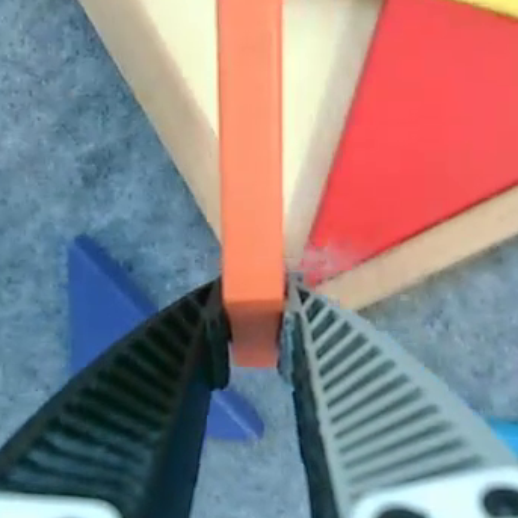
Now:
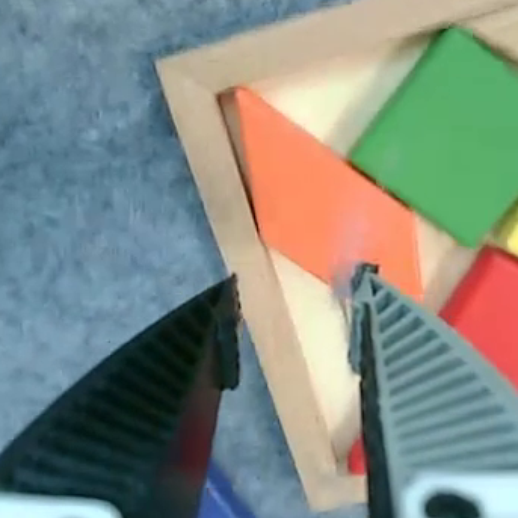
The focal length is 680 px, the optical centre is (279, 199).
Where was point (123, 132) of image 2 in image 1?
out of view
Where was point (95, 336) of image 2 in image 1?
[11, 193]
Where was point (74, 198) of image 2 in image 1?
out of view
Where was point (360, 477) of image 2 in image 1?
hidden
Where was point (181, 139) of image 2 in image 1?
out of view
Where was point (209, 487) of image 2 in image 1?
hidden
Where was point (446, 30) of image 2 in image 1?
out of view
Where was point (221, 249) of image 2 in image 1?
[110, 54]
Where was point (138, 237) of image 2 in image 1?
[31, 70]
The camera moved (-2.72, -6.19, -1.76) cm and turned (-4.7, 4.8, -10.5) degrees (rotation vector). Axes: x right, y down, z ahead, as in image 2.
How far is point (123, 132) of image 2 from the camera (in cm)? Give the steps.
In image 1: out of view, so can't triangulate
Depth ≈ 15.7 cm
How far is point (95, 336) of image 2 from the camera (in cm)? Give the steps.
In image 1: (11, 193)
Lens distortion: small
With the camera's turn undone = (11, 193) rotated by (4.7, -4.8, 10.5) degrees = (-48, 80)
Parallax in y = 80 − 336 = -256 px
Pixels from centre = 80 − 199 = -119 px
Depth = (focal length × move down − pixels from centre × move ahead) ÷ parallax = (680 × (-6.19) − (-119) × (-1.76)) ÷ (-256) = (-4209.2 − 209.44) ÷ (-256) = -4418.64 ÷ (-256) = 17.3 cm
